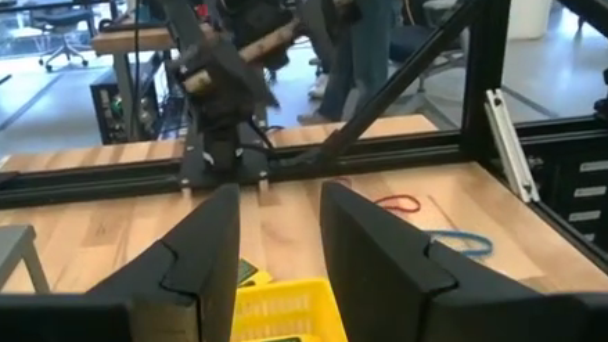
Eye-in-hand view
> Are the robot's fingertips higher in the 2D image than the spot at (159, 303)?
Yes.
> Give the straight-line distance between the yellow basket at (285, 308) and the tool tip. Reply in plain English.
The distance separating the yellow basket at (285, 308) from the fingertips is 11.7 inches.
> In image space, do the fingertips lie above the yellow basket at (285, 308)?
Yes.
